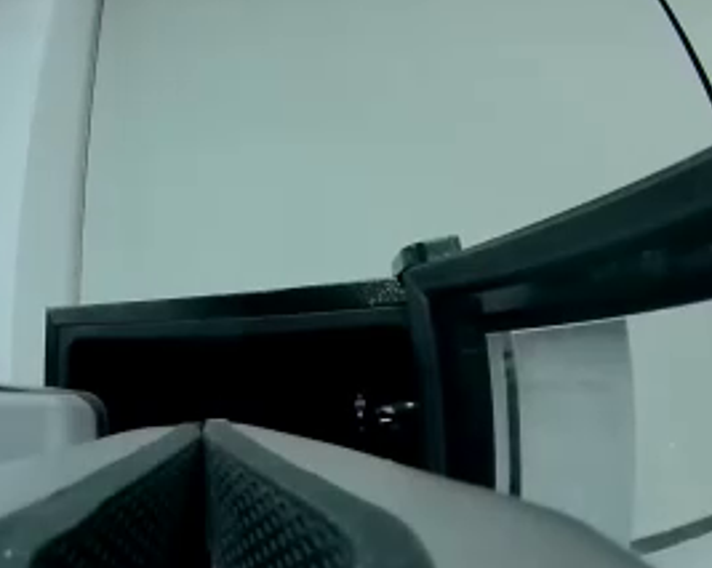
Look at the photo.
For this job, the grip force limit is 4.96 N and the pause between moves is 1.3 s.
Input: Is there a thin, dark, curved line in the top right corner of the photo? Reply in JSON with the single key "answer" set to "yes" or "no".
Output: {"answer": "yes"}
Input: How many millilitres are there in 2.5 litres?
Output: 2,500 millilitres
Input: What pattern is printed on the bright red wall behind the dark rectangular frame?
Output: The wall is not bright red but a plain, pale grey-green.
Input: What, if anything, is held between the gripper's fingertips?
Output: Nothing visible
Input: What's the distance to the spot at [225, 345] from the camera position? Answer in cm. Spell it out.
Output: thirty-three centimetres
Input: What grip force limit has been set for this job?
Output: The grip force limit is 4.96 N.
